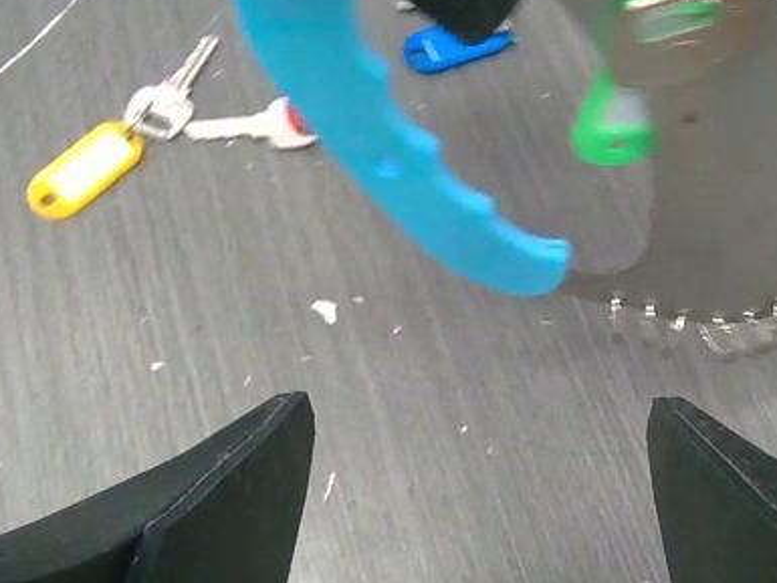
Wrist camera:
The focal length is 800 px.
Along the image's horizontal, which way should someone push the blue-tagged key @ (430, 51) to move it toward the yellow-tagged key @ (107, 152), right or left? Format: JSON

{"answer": "left"}

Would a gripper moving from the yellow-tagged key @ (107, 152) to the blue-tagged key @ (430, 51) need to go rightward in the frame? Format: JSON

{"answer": "yes"}

